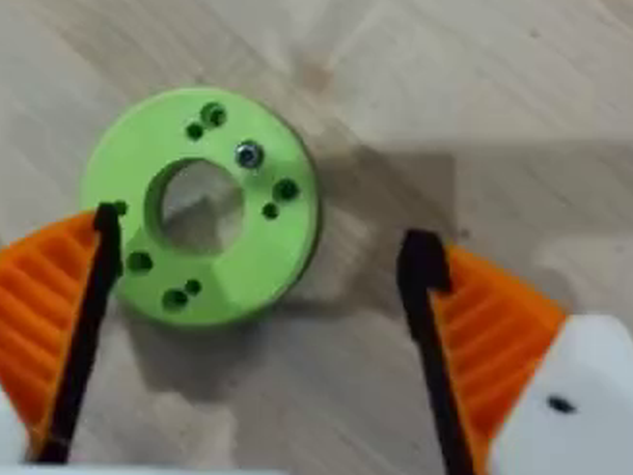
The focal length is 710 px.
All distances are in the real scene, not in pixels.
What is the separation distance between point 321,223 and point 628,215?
10.9 cm

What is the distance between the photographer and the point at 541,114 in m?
0.262

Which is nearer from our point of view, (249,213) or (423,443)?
(249,213)

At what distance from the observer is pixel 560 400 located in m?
0.159

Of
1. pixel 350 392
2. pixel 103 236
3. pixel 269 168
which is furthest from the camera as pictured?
pixel 350 392

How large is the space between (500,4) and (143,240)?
0.509ft

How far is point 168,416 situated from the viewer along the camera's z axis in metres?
0.280

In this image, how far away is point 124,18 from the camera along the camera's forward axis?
0.267 m

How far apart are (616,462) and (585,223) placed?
132 mm

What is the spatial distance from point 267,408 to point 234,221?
7.4 cm

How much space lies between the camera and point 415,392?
0.273m

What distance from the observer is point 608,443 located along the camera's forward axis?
0.151 m

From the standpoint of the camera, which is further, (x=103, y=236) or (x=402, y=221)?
(x=402, y=221)

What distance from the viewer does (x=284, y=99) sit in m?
0.266

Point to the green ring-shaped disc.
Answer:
(201, 232)

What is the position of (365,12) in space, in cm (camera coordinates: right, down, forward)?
(1.8, -8.4, 26.2)

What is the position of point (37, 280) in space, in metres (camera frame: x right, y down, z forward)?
(-0.070, 0.011, 0.173)

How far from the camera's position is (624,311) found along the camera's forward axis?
266mm
